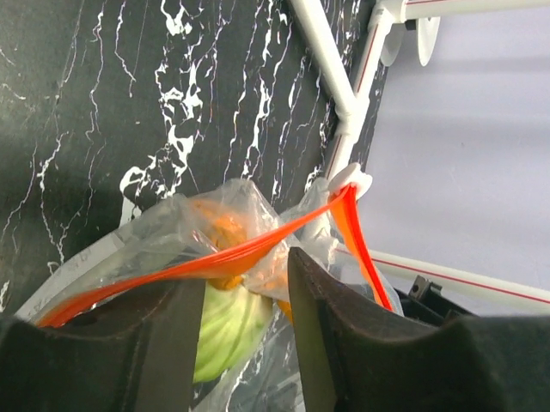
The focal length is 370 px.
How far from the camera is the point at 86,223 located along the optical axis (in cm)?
21.4

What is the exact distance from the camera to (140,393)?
61 millimetres

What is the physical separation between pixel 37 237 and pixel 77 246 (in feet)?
0.09

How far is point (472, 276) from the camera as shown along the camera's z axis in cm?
41.0

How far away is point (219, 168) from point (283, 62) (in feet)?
0.46

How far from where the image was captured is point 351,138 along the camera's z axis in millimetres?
523

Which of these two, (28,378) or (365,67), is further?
(365,67)

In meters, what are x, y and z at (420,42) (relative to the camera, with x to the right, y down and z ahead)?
(0.235, -0.265, 0.617)

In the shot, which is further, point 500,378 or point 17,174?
point 17,174

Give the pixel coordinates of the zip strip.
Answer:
(237, 252)

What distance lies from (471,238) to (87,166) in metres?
0.66

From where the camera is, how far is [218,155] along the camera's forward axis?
0.31m

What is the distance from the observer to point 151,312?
7.9 cm

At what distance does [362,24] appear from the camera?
55.5 centimetres

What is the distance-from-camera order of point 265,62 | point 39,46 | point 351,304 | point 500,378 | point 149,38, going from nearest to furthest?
point 500,378, point 351,304, point 39,46, point 149,38, point 265,62

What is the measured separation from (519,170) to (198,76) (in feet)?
2.01

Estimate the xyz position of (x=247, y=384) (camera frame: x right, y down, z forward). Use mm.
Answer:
(-33, 216, 445)

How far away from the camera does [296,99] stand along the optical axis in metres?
0.42
